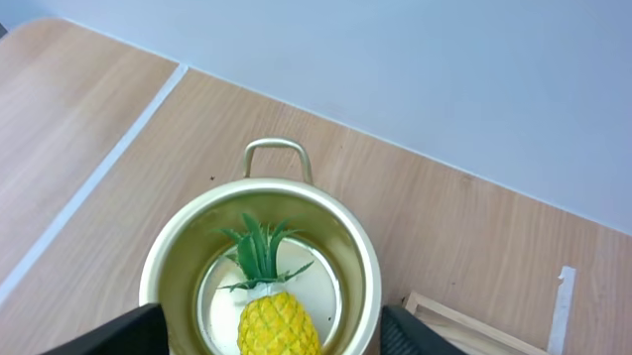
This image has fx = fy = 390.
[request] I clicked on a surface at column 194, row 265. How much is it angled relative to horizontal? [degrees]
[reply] Approximately 80°.
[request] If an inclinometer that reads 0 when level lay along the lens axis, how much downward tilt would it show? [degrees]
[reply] Approximately 58°.
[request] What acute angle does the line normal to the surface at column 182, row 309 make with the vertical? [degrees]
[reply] Approximately 78°.
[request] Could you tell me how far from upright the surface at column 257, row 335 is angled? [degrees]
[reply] Approximately 64°.
